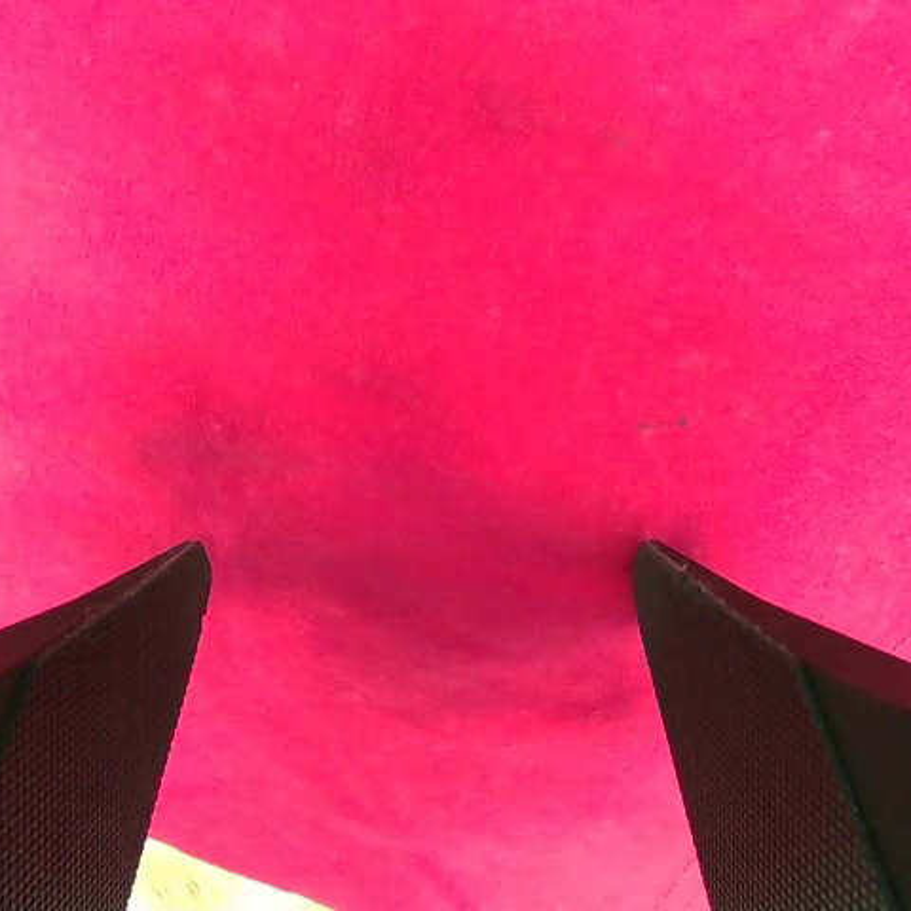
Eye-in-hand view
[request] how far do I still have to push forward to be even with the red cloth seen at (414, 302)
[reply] About 2.8 cm.
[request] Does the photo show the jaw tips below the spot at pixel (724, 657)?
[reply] No.
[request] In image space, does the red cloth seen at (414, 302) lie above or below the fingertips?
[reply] Above.
